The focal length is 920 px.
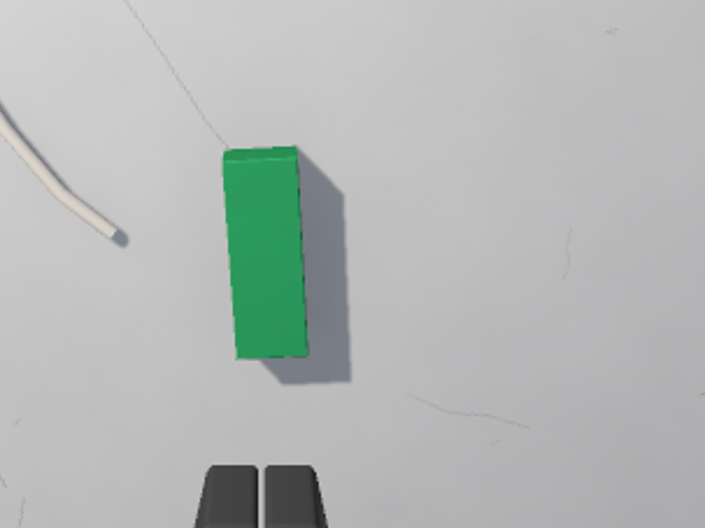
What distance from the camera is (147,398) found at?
0.34m

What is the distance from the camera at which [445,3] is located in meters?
0.30

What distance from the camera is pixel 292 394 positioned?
339 mm

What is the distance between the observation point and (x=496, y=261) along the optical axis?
0.33 m

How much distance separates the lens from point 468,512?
0.36 metres

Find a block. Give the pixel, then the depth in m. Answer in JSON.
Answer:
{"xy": [266, 252], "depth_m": 0.301}

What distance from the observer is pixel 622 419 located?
352mm
